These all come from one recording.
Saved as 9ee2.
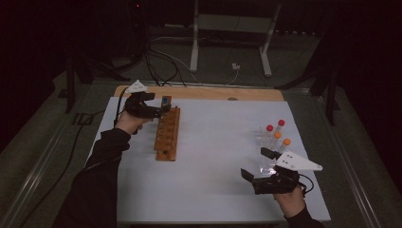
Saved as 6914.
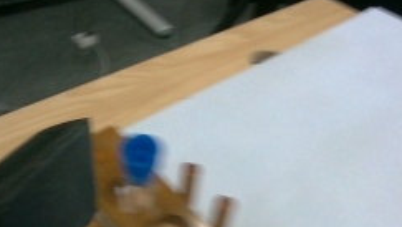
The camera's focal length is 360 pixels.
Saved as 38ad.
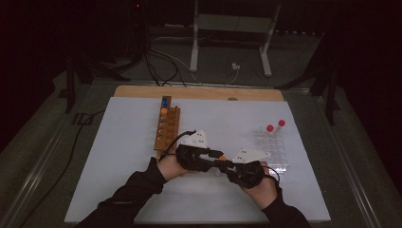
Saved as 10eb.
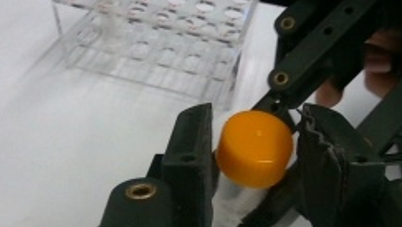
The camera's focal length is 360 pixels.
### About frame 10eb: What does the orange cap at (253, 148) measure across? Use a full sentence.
The true width of the orange cap at (253, 148) is 2.0 centimetres.

